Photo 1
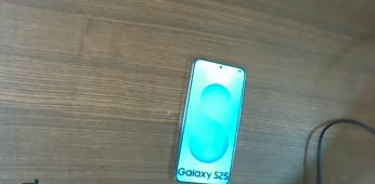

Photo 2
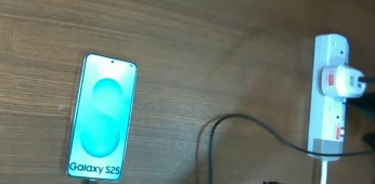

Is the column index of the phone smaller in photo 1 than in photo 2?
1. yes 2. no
2

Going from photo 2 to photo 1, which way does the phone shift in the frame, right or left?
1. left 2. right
2

